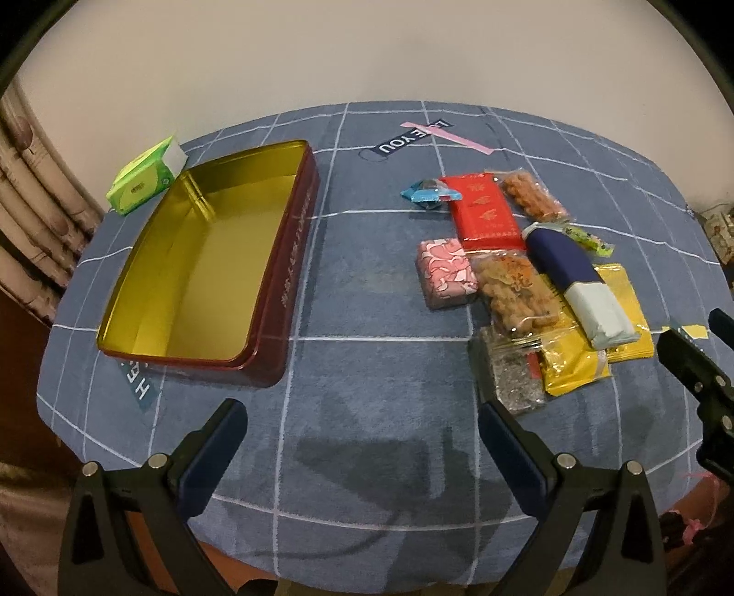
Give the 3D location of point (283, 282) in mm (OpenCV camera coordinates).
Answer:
(-55, -23, 189)

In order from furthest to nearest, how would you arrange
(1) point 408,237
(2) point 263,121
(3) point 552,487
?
(2) point 263,121 → (1) point 408,237 → (3) point 552,487

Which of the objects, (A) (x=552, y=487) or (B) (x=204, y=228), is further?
(B) (x=204, y=228)

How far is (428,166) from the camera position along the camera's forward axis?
10.79 inches

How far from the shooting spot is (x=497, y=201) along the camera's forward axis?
22.2cm

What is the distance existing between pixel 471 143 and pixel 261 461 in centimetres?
40.3

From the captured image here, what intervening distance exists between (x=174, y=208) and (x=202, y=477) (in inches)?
12.39

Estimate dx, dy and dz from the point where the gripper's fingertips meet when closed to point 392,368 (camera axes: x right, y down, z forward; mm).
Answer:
(20, 0, 51)

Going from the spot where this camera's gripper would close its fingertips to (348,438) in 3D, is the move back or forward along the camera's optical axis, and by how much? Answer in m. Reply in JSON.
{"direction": "forward", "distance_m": 0.033}

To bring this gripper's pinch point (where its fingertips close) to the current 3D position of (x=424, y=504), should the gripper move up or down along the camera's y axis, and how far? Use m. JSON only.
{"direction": "down", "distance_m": 0.077}

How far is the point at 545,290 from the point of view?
0.145 metres

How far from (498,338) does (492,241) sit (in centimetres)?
9.7

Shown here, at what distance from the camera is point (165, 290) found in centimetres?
23.6

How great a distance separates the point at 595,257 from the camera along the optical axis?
0.663ft

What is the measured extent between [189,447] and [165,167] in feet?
1.442

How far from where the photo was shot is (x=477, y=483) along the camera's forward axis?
0.139 metres

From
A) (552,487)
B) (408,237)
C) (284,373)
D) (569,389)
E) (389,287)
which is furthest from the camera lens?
(408,237)

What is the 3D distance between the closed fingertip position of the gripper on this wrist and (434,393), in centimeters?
6.3

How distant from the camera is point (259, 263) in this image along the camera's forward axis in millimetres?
235

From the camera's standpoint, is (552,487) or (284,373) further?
(284,373)

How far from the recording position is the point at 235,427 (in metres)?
0.088

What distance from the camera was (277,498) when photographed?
0.147 meters

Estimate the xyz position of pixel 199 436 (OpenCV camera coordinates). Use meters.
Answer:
(-0.051, 0.038, 0.072)

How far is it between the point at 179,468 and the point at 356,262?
0.634ft

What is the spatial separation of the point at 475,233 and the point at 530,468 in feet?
0.627

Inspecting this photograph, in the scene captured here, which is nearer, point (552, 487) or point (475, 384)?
point (552, 487)

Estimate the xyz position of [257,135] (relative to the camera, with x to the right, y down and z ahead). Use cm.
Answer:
(-17.1, -29.4, 36.5)
